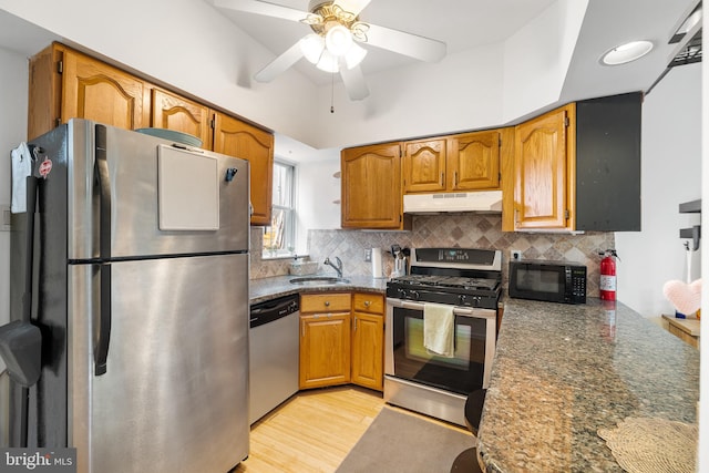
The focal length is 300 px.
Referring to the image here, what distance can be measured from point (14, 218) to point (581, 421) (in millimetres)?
2238

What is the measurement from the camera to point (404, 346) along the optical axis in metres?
2.34

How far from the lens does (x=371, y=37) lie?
1.54 metres

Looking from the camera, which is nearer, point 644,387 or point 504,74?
point 644,387

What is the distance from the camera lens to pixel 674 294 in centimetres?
86

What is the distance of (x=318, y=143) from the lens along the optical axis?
120 inches

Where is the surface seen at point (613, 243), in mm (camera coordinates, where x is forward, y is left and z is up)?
(2139, -1833, -47)

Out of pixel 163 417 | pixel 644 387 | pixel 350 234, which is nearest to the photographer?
pixel 644 387

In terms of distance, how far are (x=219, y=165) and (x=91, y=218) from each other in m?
0.59

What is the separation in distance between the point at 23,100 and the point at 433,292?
102 inches

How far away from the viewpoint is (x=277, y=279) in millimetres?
2830

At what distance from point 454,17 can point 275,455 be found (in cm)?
303

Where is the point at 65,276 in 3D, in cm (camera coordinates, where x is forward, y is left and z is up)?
(107, 102, -14)

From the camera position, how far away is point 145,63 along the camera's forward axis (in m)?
1.63

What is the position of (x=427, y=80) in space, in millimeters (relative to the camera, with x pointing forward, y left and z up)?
(2564, -616, 1327)

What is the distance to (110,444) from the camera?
1134 millimetres

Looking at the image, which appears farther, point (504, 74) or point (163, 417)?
point (504, 74)

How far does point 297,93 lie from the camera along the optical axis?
2.77m

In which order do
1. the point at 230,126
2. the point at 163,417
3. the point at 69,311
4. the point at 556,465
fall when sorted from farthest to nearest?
the point at 230,126, the point at 163,417, the point at 69,311, the point at 556,465

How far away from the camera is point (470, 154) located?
239 cm

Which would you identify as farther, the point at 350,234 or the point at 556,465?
the point at 350,234

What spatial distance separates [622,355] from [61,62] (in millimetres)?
2638

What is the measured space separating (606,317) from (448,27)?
6.93 feet
